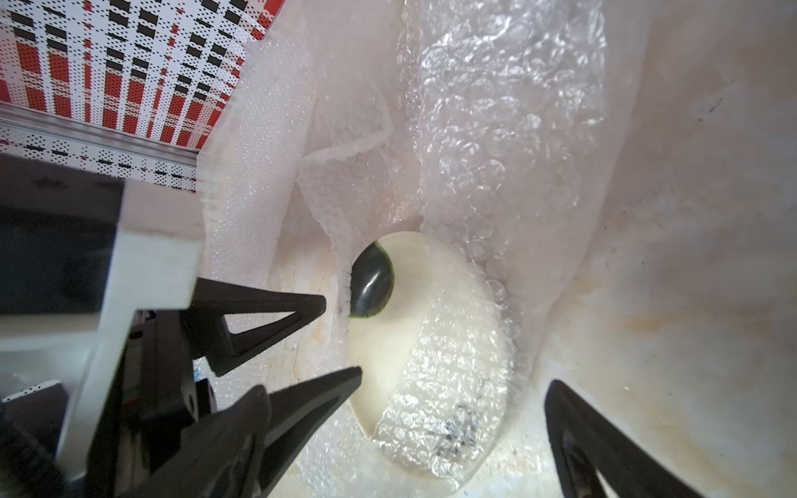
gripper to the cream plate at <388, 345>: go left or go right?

Left.

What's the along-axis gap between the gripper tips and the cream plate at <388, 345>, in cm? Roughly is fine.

10 centimetres.

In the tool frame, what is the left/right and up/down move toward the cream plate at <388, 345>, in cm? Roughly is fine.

Left: 1 centimetre, down: 8 centimetres.

